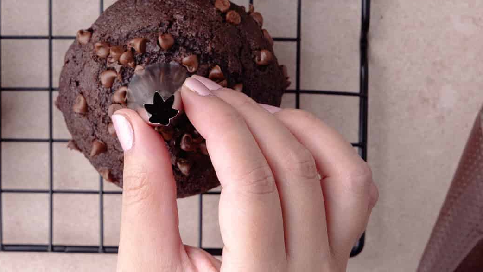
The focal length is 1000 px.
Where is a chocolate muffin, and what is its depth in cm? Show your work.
Position in the image: (152, 43)
Edges: (66, 117), (261, 23)
Apparent size = √((261 − 66)² + (117 − 23)²) = 216 px
Real size ≈ 7.5 cm
Distance = focal length × real size ÷ apparent size = 1000 × 7.5 ÷ 216 = 34.7 cm
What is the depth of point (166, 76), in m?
0.328
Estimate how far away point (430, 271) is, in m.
0.392
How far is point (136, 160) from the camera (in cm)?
28.6
